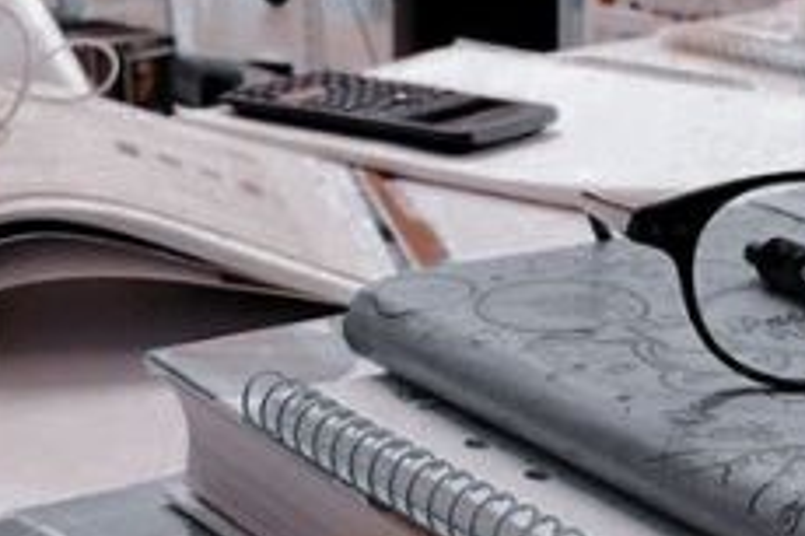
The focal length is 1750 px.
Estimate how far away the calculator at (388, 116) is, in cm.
86.5
